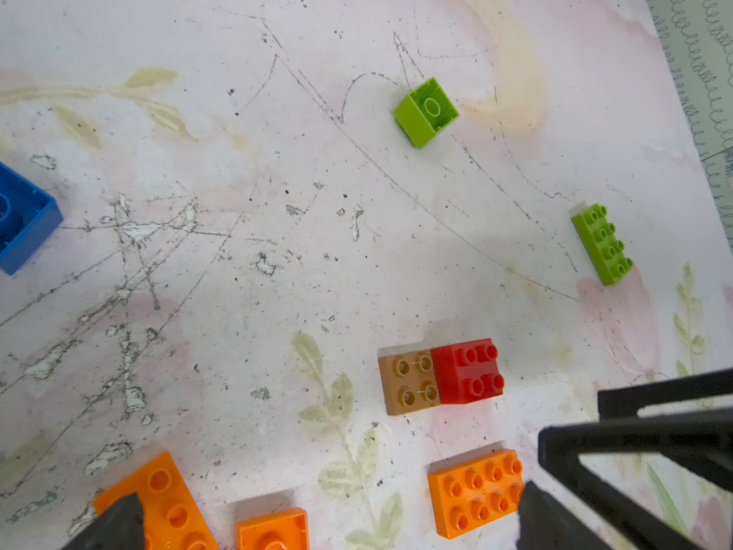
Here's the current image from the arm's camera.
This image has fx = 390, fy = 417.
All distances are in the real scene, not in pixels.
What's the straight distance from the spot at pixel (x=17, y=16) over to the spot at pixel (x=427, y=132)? Looks like 23.2 cm.
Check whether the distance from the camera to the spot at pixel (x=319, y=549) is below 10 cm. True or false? false
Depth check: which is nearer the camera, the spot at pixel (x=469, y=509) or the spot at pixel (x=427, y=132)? The nearer one is the spot at pixel (x=469, y=509).
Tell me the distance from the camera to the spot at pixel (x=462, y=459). About 24.4 cm.
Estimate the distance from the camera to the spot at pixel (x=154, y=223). I'd say 19.0 cm.
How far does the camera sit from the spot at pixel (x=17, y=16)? It's 18.4 cm away.
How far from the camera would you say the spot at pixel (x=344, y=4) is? Around 29.7 cm.
